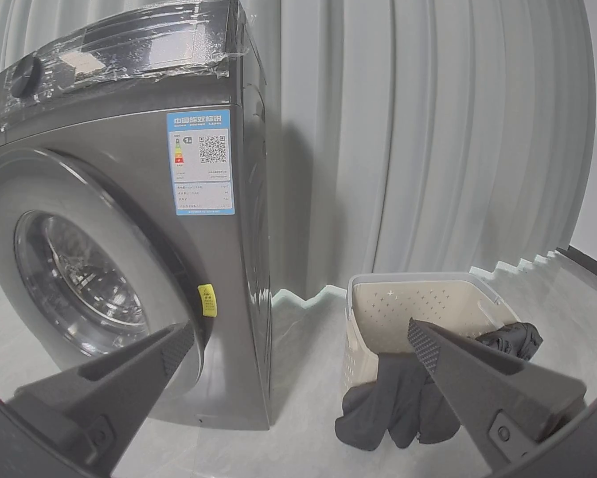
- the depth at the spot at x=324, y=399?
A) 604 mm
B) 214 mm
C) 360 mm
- A) 604 mm
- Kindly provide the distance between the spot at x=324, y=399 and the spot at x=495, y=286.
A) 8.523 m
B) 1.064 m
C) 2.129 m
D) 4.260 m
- B) 1.064 m
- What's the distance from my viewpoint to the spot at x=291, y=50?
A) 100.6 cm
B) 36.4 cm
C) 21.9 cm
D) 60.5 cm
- D) 60.5 cm
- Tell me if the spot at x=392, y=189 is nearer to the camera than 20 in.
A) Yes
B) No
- B) No
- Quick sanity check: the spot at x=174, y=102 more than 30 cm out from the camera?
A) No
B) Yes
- A) No
